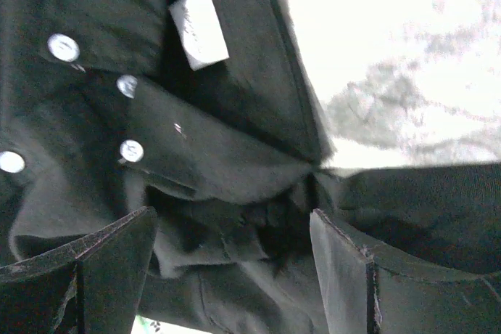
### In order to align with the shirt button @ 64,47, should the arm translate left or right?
left

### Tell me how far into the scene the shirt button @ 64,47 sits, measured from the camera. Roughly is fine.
15 centimetres

